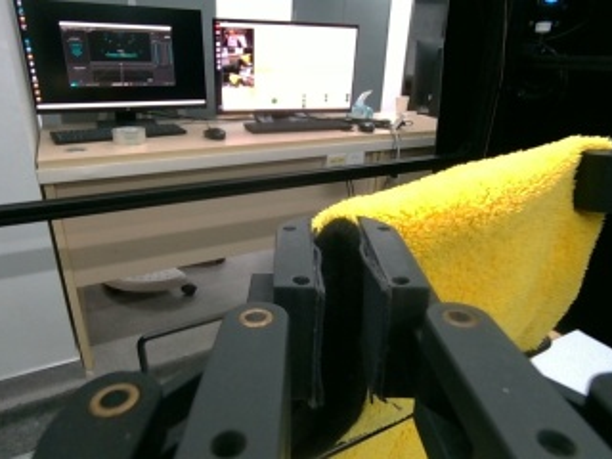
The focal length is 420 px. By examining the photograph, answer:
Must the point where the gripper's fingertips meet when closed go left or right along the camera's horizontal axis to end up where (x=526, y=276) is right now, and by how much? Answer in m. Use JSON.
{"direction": "right", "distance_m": 0.079}

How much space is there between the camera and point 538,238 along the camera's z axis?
0.158m

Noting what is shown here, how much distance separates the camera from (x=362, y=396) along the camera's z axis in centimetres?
9.5

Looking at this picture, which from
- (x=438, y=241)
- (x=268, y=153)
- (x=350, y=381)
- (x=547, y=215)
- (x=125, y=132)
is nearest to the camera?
(x=350, y=381)

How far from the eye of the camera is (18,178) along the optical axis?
3.500 feet

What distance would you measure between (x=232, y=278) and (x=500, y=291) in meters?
1.901

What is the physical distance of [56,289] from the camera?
1.225 metres

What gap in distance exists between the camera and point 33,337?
1.236 metres

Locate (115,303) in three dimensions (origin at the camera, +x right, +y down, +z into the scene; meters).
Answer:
(-0.823, 0.319, 1.762)

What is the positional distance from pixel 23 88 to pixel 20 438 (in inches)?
39.28

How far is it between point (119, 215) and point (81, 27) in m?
0.666

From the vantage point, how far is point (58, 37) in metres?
1.344

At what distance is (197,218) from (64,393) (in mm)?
701

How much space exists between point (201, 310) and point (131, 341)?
1.007 feet

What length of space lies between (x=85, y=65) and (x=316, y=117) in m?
0.926

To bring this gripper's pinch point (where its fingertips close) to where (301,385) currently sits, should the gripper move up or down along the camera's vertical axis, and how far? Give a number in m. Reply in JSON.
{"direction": "down", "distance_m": 0.023}

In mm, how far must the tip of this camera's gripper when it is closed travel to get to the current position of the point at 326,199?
1562

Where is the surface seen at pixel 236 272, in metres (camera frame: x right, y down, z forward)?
(-0.346, 0.213, 2.045)

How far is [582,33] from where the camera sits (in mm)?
1281

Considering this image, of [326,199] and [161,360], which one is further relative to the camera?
[326,199]

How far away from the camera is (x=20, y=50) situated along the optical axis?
124.4cm

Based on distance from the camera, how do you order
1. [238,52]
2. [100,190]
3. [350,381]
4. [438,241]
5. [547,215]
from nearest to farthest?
[350,381], [438,241], [547,215], [100,190], [238,52]

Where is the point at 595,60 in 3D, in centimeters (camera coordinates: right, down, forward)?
(83.7, -49.0, 122.2)

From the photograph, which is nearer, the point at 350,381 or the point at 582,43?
the point at 350,381

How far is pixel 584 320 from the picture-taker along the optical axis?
53.80 inches

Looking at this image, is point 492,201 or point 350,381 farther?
point 492,201

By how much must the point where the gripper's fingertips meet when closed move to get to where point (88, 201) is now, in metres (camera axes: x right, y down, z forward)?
(-0.488, -0.069, 0.788)
